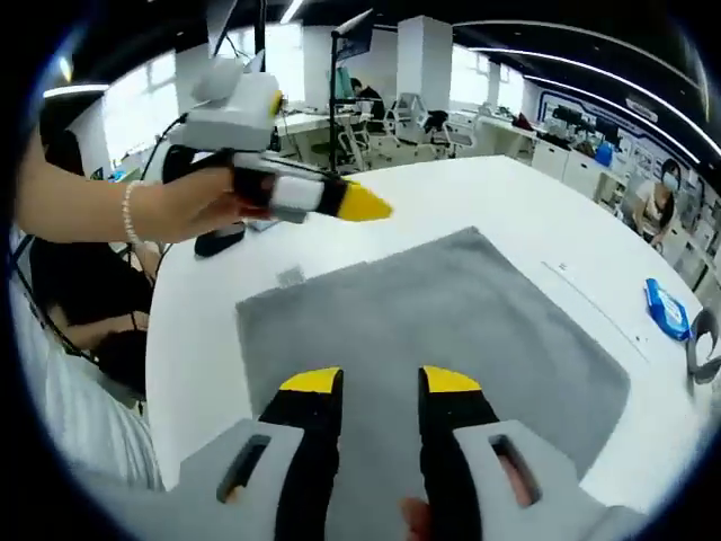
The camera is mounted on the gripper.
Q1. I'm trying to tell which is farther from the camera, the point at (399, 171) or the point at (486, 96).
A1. The point at (486, 96).

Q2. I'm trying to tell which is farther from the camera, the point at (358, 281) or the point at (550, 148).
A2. The point at (550, 148).

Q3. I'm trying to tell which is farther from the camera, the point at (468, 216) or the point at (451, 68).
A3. The point at (451, 68).

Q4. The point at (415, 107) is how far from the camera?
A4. 10.6 ft.

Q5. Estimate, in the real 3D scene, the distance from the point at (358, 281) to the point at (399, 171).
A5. 1.3 ft.

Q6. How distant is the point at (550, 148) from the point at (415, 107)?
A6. 7.5 ft.

